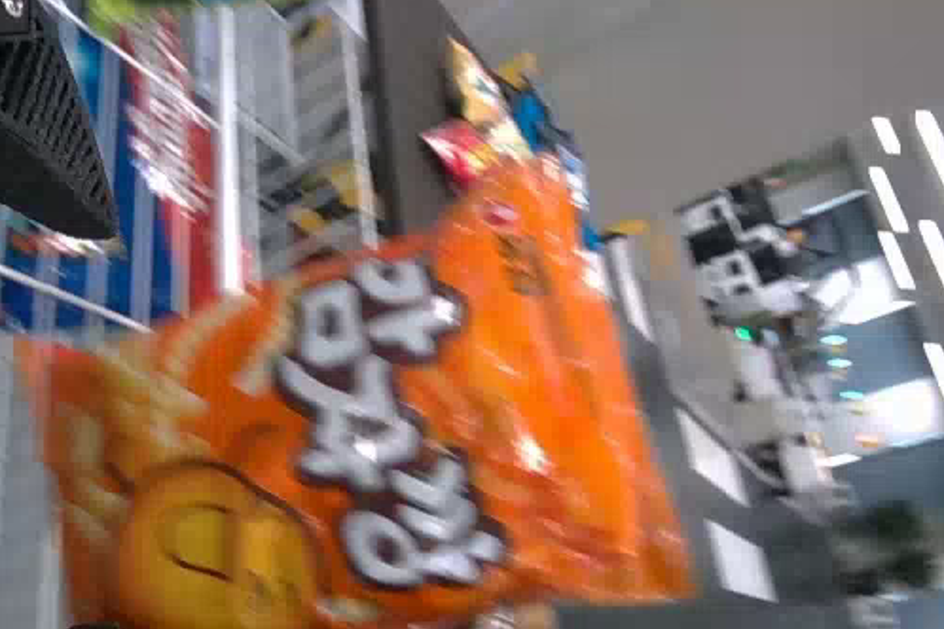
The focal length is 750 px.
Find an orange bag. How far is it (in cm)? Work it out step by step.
Position in the image: (393, 440)
Opposite edges: (62, 551), (624, 371)
Size in the image = sqrt((624 - 62)^2 + (551 - 371)^2) = 590 px
Real size ≈ 21.5 cm
Distance from the camera = focal length * real size / size in the image = 750 * 21.5 / 590 = 27.3 cm
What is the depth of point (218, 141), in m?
0.45
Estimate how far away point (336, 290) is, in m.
0.27
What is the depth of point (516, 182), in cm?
26.9
